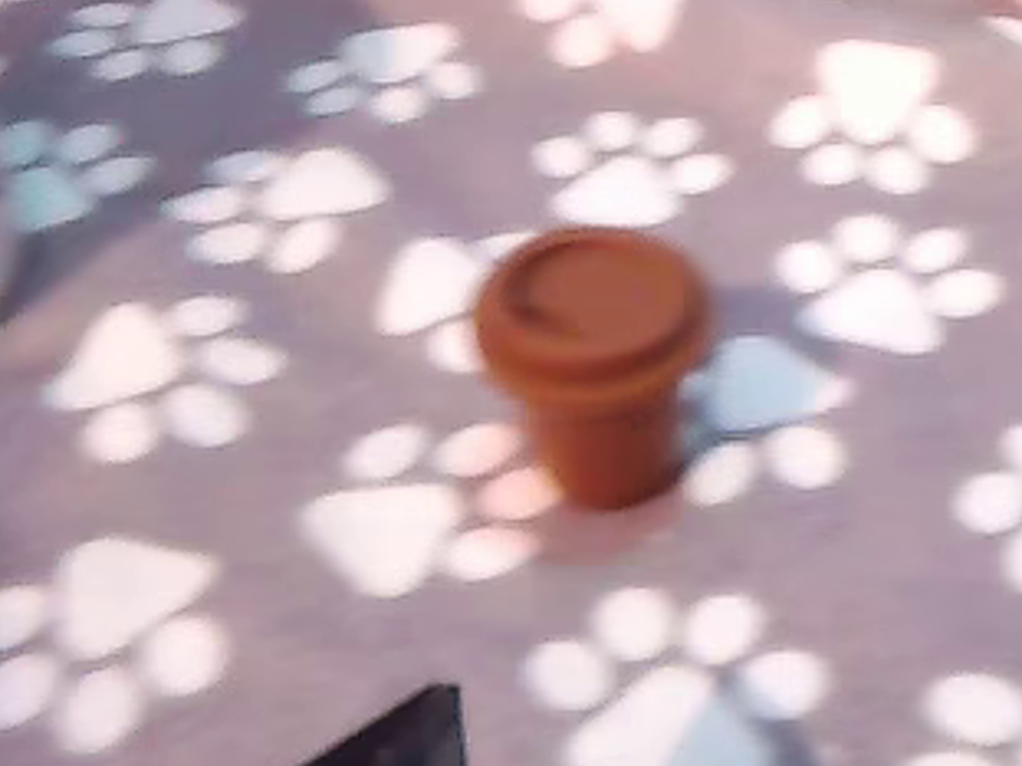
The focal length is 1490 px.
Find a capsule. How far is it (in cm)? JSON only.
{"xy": [589, 363], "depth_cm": 17.2}
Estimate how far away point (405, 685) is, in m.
0.177
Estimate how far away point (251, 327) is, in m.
0.219
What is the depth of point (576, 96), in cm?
26.1
